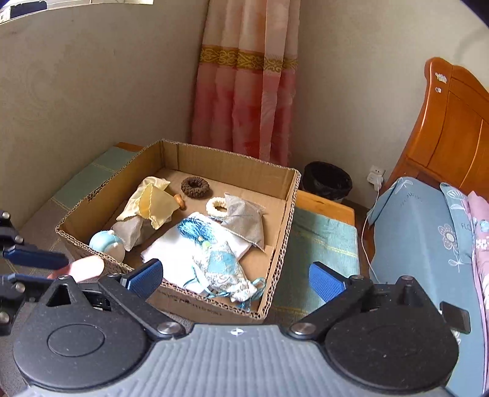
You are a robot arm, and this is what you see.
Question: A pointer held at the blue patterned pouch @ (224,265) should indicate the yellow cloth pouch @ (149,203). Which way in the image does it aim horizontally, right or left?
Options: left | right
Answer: left

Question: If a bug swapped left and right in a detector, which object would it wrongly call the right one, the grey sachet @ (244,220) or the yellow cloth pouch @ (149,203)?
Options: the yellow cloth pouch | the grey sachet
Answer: the yellow cloth pouch

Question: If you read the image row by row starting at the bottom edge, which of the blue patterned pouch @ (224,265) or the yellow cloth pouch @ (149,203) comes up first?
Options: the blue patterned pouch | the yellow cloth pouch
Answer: the blue patterned pouch

